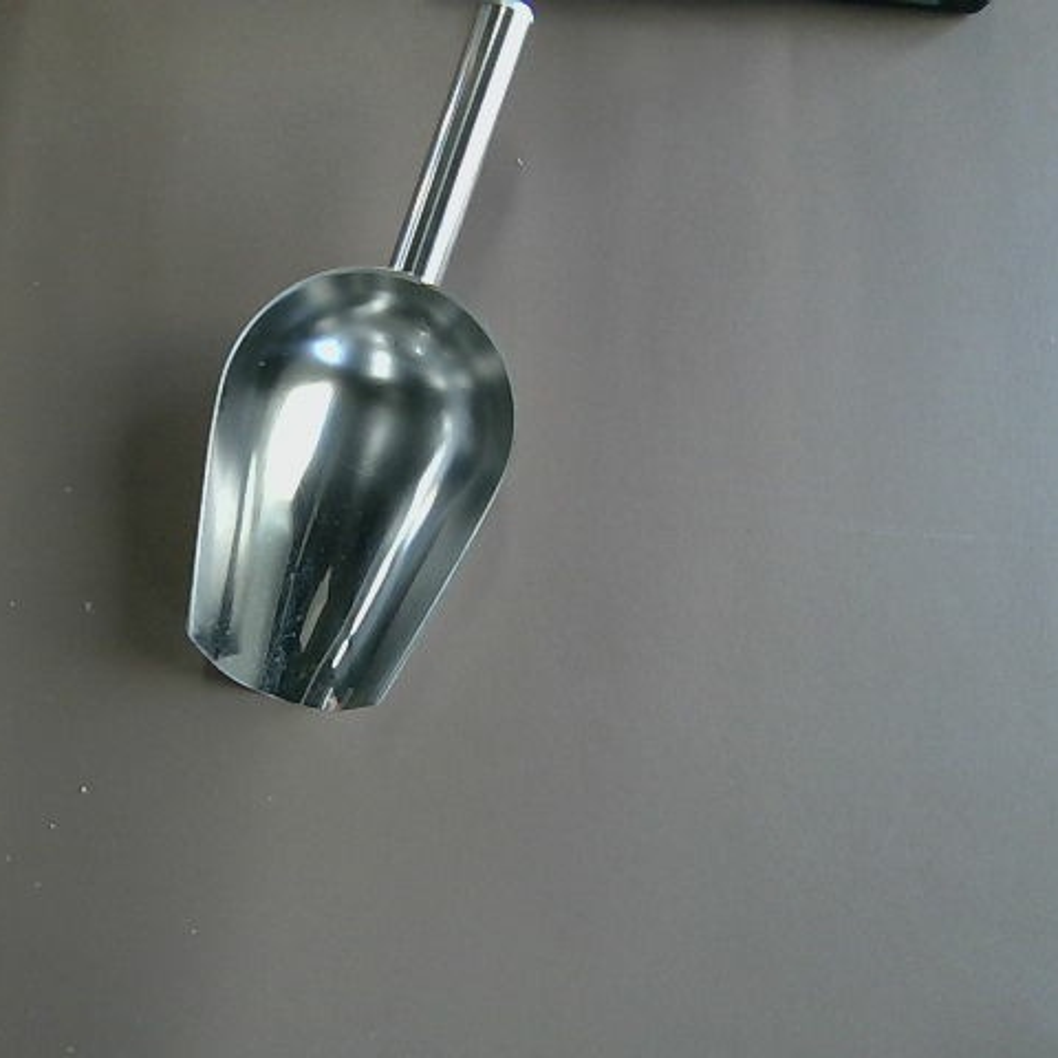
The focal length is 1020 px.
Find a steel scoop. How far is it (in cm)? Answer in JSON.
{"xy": [364, 406], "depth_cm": 34.4}
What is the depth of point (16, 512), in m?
0.364
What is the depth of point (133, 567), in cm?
36.1
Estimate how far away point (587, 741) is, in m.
0.351
